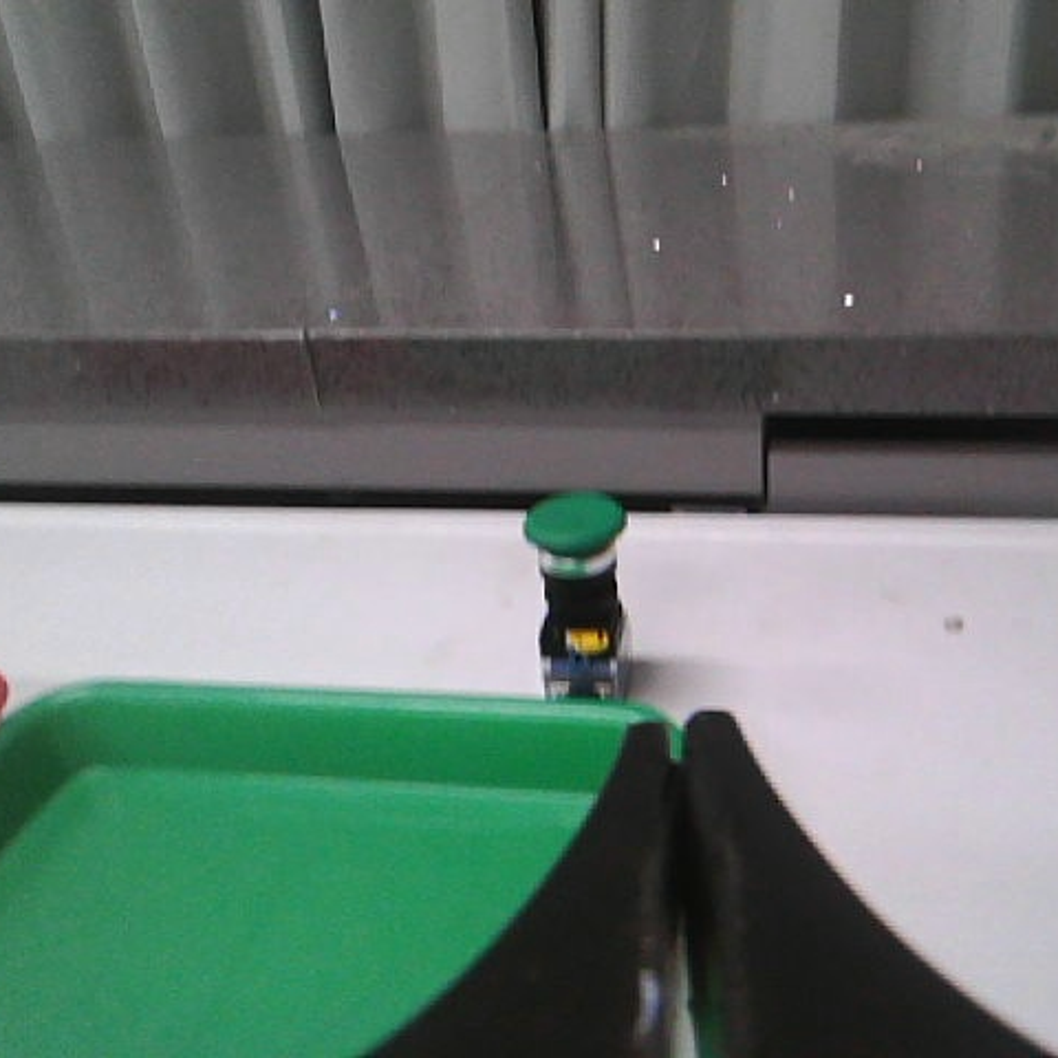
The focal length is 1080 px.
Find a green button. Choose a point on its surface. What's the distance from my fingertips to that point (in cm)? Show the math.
Where the fingertips would meet: pixel (697, 801), depth: about 11.7 cm
Green button: pixel (576, 523), depth: about 39.7 cm
Ahead = object depth - fingertip depth = 39.7 - 11.7 = 28.0 cm
Right of the fingertips: about -3.7 cm
Down from the fingertips: about -2.5 cm
Total distance = sqrt(ahead^2 + right^2 + down^2) = sqrt(28.0^2 + (-3.7)^2 + (-2.5)^2) = 28.4 cm
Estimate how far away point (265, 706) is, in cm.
39.4
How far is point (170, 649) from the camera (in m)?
0.478
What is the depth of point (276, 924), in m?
0.336
